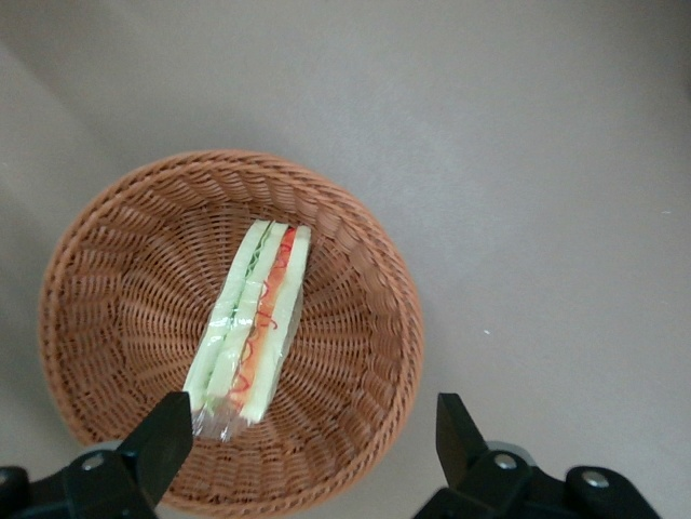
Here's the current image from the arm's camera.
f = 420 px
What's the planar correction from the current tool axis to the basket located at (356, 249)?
right 0.020 m / up 0.037 m
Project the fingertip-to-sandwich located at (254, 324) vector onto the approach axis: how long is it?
about 0.104 m
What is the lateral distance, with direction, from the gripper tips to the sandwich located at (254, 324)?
left 0.047 m
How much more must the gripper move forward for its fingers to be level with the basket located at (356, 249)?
about 0.170 m
